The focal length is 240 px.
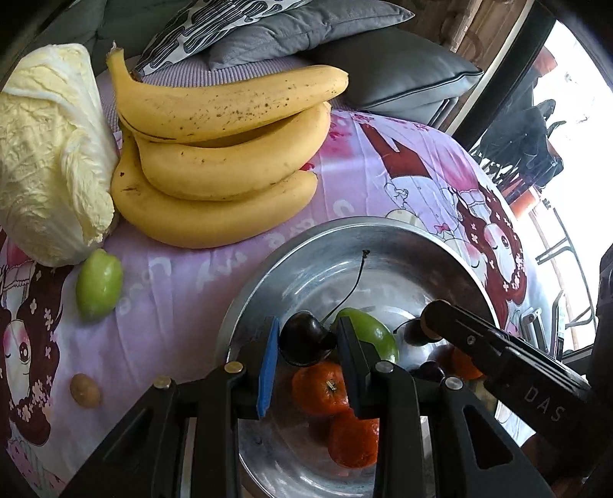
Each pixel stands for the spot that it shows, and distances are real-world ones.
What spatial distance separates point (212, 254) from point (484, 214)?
0.353 m

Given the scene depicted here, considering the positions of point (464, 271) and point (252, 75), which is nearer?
point (464, 271)

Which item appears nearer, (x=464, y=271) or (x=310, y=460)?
(x=310, y=460)

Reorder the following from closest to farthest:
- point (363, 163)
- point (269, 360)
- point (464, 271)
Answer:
point (269, 360) → point (464, 271) → point (363, 163)

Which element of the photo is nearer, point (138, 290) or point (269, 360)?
point (269, 360)

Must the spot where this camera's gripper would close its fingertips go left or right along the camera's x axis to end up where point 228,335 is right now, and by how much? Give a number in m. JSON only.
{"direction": "left", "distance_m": 0.040}

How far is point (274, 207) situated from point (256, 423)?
0.496 feet

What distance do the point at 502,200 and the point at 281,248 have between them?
0.428 meters

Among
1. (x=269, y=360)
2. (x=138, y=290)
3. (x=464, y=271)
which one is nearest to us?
(x=269, y=360)

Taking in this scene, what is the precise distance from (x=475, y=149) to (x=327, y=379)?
118.8 cm

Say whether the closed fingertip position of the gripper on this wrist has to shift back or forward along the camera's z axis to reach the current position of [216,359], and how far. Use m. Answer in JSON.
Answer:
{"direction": "back", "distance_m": 0.023}

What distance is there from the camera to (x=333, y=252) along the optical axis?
0.544 ft

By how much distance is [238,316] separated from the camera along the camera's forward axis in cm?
12.0

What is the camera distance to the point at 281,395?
13.3 centimetres

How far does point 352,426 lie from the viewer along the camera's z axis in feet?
0.351

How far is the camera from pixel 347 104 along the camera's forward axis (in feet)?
1.101

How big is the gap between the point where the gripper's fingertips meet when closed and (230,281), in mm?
64

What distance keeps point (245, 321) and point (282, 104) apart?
0.139 meters

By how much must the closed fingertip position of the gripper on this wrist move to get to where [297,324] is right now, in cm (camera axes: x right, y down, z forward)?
(-0.4, -0.4, -1.4)

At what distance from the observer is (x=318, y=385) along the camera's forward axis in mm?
116

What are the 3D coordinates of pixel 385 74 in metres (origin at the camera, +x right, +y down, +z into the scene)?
(0.140, -0.327, 0.291)

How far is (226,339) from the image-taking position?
0.113 meters

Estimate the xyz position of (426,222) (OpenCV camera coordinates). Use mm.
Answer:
(130, -44, 226)

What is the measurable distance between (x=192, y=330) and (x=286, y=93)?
17.0cm

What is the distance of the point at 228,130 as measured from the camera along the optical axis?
0.126 metres

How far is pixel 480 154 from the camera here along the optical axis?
0.794 m

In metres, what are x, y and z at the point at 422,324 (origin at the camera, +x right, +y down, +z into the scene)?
(0.076, 0.040, 0.136)
